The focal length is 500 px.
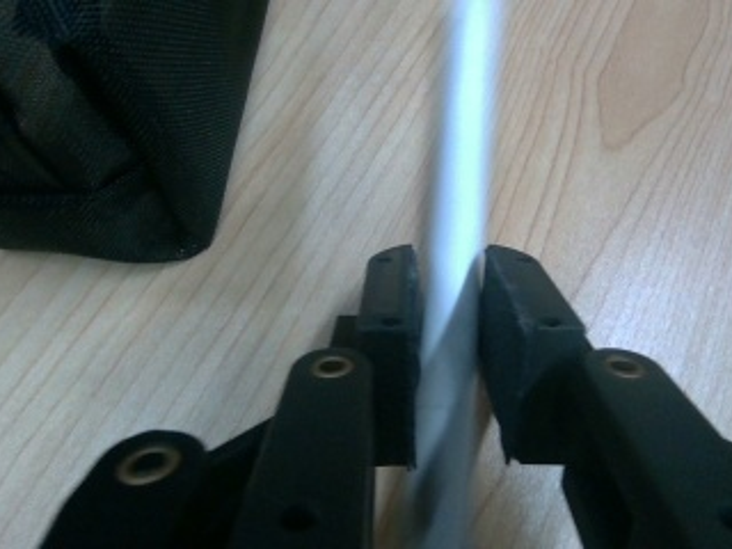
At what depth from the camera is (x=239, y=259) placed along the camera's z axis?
121 millimetres

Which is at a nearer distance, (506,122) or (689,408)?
(689,408)

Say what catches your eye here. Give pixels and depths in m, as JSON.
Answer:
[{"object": "blurred stick", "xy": [458, 216], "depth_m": 0.102}, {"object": "pouch", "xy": [78, 113], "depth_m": 0.078}]

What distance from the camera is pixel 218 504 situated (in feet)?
0.204

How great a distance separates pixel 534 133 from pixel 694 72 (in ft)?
0.178

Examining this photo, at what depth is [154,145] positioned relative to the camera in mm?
89

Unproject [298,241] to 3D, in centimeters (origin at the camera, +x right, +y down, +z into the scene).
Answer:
(-1.6, -0.8, 12.2)

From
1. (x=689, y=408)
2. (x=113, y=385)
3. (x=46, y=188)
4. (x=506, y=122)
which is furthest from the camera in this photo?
(x=506, y=122)

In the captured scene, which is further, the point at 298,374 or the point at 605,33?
the point at 605,33

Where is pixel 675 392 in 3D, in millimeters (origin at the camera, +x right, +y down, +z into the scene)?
(41, 15, 62)

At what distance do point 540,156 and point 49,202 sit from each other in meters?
0.110

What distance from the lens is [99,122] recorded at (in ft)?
0.264

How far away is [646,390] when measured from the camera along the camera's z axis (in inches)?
2.46

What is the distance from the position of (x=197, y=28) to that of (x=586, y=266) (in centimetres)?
9.8

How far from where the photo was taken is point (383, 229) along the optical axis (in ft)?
0.400

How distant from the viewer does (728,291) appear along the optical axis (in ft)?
0.366

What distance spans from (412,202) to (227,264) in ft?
0.154

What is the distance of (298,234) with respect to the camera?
123mm
